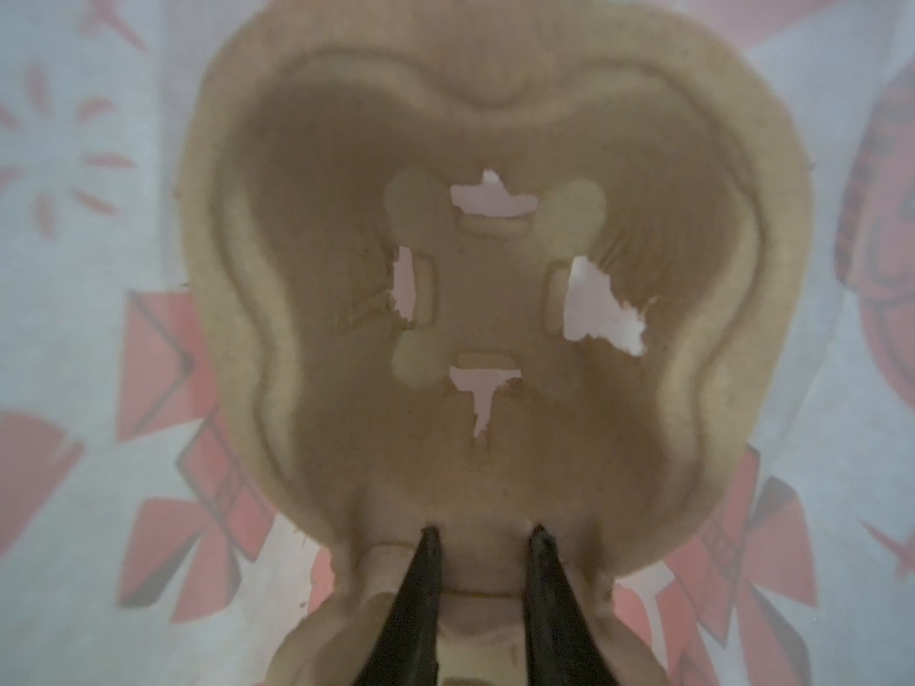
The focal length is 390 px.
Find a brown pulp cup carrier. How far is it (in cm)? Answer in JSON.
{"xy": [370, 96], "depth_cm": 6.4}
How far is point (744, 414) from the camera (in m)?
0.07
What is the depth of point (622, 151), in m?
0.07
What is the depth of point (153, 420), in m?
0.16
